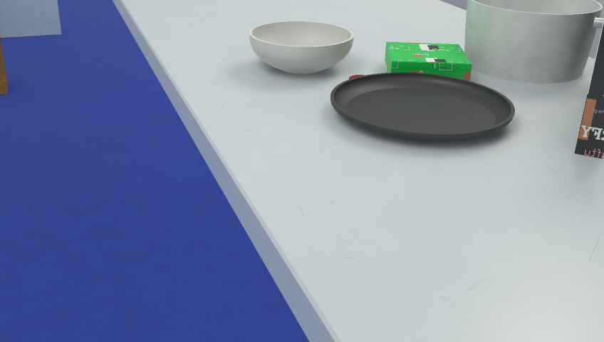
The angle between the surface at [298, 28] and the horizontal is 81 degrees.
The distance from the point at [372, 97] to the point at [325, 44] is 5.9 inches.
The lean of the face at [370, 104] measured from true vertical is 90 degrees.
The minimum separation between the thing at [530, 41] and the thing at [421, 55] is 0.4 inches.
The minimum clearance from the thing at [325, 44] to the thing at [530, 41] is 5.2 inches.
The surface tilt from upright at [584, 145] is 0 degrees.
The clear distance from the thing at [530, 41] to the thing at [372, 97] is 2.9 inches.
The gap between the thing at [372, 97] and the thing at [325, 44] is 1.6 inches.
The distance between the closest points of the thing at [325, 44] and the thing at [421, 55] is 1.5 inches.
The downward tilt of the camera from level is 26 degrees.
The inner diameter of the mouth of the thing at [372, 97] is 6.3 inches.
